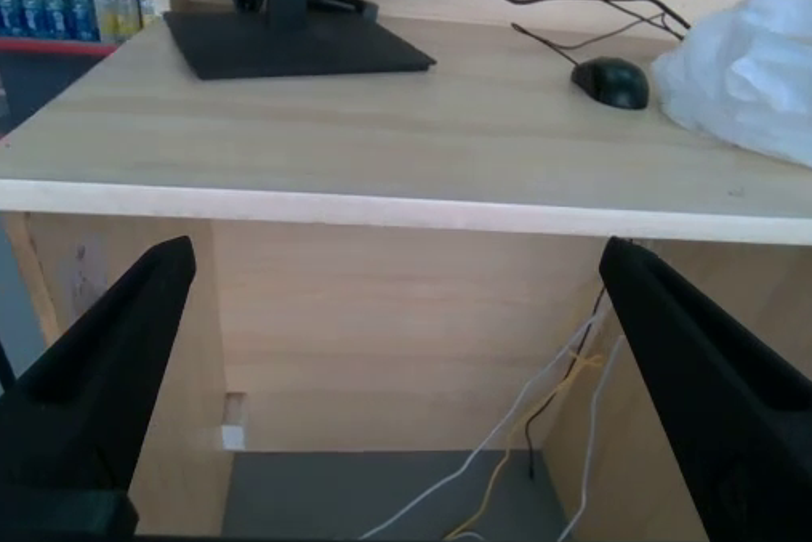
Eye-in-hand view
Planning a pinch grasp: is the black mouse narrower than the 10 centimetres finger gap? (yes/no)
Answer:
yes
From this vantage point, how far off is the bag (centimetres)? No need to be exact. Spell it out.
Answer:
thirty-four centimetres
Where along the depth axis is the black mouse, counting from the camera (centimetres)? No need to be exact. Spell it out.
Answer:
forty-six centimetres
